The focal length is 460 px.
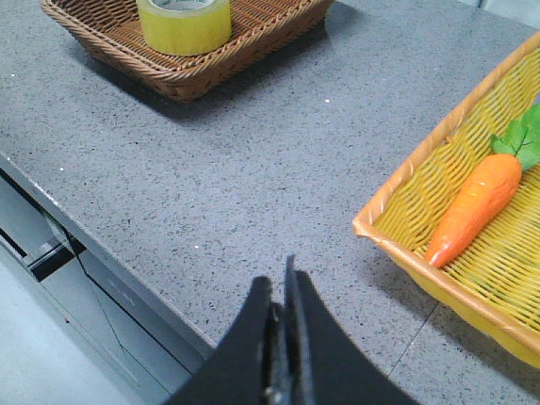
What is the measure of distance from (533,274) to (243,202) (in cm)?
24.5

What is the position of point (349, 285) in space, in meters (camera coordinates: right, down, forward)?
(0.062, 0.066, 0.369)

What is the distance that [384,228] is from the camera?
0.340 m

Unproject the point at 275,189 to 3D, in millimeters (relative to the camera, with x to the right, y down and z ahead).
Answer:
(5, -12, 434)

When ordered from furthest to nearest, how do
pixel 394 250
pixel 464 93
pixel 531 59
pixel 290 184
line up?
1. pixel 464 93
2. pixel 531 59
3. pixel 290 184
4. pixel 394 250

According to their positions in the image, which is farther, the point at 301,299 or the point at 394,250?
the point at 394,250

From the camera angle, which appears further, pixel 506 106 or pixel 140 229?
pixel 506 106

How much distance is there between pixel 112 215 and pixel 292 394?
13.54 inches

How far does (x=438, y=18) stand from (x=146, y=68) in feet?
1.434

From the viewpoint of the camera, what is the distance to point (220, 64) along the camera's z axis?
0.480 meters

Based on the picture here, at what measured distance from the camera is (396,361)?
331 millimetres

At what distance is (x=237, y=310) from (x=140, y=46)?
0.375 metres

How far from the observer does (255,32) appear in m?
0.493

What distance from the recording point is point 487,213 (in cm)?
37.8

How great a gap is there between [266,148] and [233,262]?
0.140 m

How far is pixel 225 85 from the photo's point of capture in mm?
539

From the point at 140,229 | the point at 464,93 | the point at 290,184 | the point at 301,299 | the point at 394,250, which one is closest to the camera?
the point at 301,299

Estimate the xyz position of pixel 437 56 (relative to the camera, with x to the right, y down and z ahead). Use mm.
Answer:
(216, -187, 592)

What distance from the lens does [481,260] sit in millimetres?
376

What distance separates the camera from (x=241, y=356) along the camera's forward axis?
0.078m

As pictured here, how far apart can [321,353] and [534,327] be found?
32.7cm

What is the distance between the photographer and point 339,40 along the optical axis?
0.610m

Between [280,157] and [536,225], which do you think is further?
[280,157]
